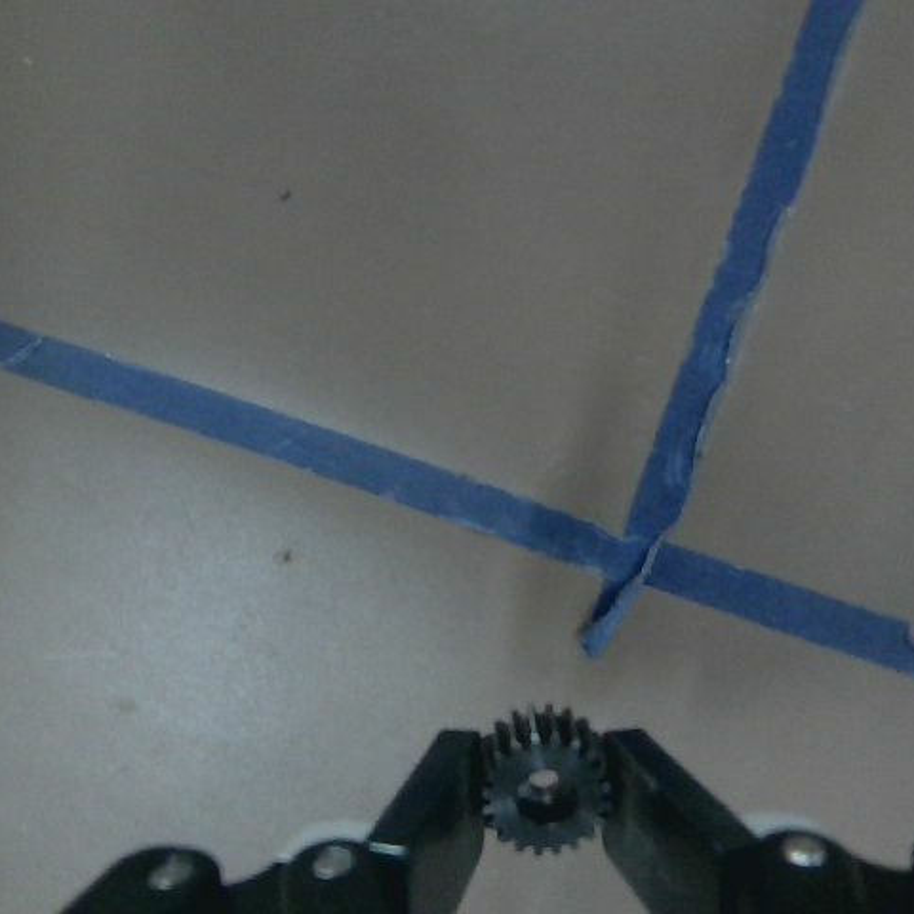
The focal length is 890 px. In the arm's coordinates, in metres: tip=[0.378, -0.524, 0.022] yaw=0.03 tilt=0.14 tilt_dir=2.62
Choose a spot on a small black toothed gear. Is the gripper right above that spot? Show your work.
Small black toothed gear: pixel (536, 785)
Going straight down, the gripper lands at: (545, 731)
Gap right in the image ~ 0.001 m
Gap up in the image ~ 0.005 m, ignoring height (the point only appears below the landing spot because of the viewpoint)
Image right, in the arm's axes = (cos(yaw), sin(yaw)) = (cos(0.03), sin(0.03)) = (1.000, 0.030)
Image up, in the arm's axes = (-sin(yaw), cos(yaw)) = (-0.030, 1.000)
Move = gap right * image right + gap up * image up = 0.001 * (1.000, 0.030) + 0.005 * (-0.030, 1.000) = (0.001, 0.005) m
Goal = tip + move = (0.378, -0.524) + (0.001, 0.005) = (0.379, -0.519) m
Length of the move = sqrt(0.001**2 + 0.005**2) = 0.005 m
Lined up (within 0.02 m)? 0.005 < 0.02, so yes
